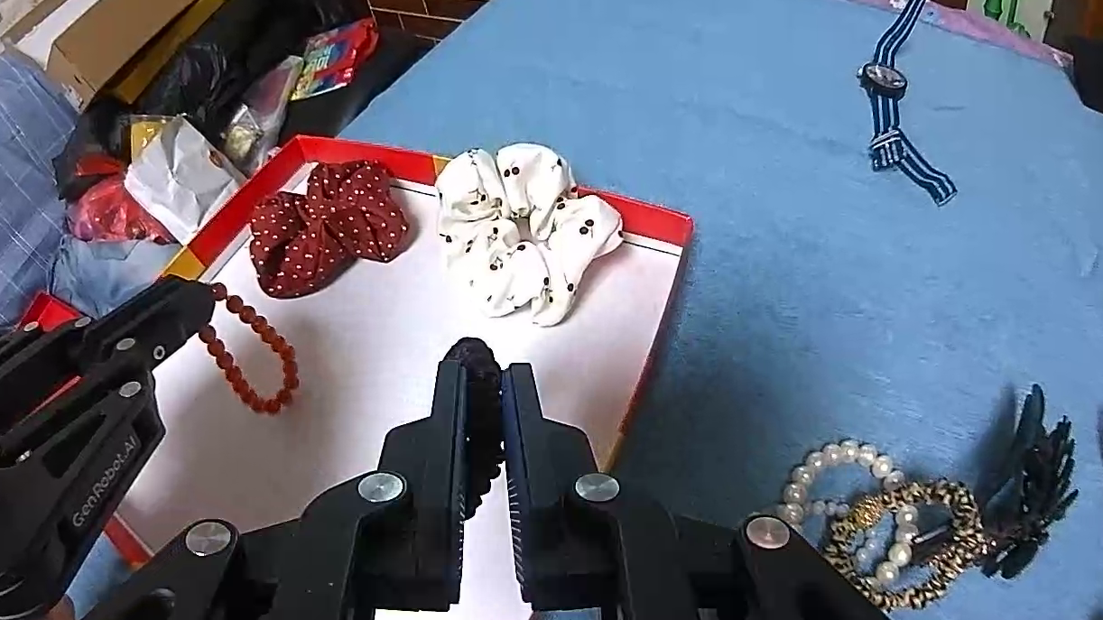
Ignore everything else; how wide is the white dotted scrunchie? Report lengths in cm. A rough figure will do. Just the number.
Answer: 9
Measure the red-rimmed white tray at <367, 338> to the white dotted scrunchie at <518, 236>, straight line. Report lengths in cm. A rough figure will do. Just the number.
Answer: 9
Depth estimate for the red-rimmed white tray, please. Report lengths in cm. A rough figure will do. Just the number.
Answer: 27
